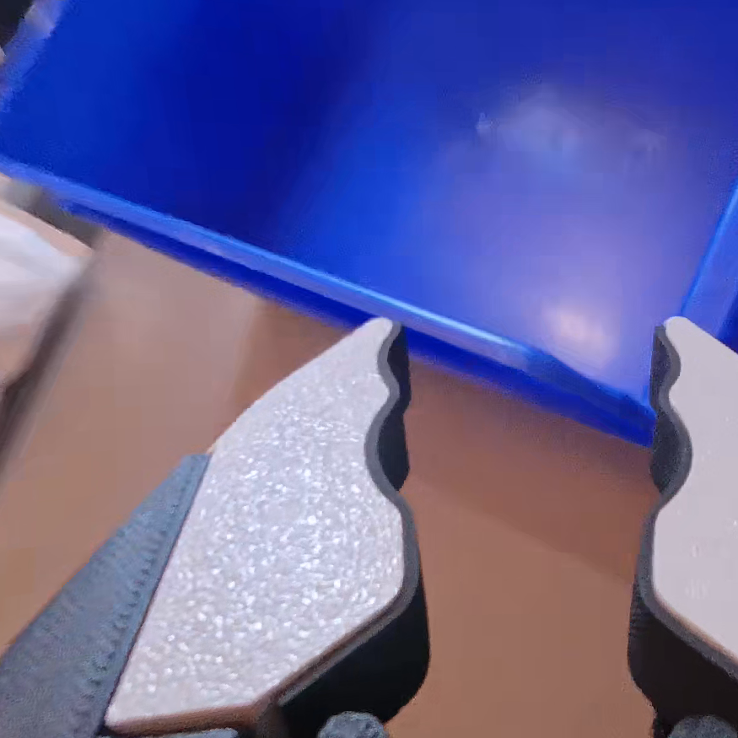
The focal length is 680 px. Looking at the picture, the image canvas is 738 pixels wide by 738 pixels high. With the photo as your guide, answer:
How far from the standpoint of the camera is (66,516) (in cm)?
44.8

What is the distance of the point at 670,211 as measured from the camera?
0.229 m

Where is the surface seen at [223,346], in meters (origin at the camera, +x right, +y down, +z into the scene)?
(-0.072, -0.013, 0.408)

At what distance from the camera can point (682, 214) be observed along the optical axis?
226mm

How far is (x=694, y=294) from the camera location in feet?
0.475

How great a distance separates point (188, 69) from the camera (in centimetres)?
33.8

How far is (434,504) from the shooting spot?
11.13 inches

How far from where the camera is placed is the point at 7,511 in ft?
1.604

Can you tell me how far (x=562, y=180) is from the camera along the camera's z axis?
0.865 feet

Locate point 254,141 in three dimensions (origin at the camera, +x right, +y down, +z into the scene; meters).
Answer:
(-0.050, -0.115, 0.366)

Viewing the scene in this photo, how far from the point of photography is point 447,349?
0.583 feet

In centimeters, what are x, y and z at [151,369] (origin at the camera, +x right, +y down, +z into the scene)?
(-11.7, 0.0, 44.4)
